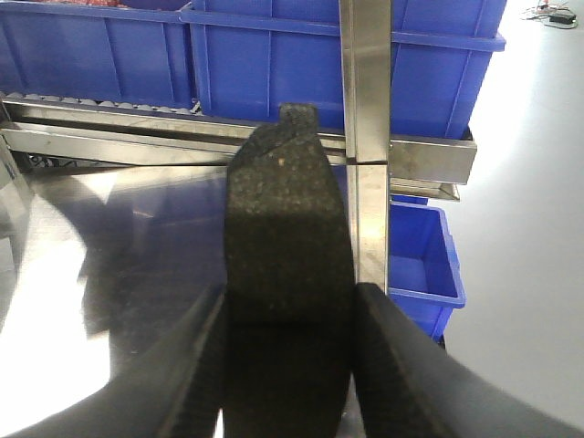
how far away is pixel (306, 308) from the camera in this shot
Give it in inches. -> It's about 4.4 in away.
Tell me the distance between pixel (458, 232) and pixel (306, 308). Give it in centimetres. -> Approximately 191.8 cm.
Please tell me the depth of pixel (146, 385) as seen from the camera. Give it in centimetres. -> It's roughly 7.5 cm from the lens.
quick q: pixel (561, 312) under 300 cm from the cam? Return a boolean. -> True
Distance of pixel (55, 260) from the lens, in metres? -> Estimated at 0.549 m.
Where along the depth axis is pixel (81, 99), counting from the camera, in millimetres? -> Close to 841 mm.
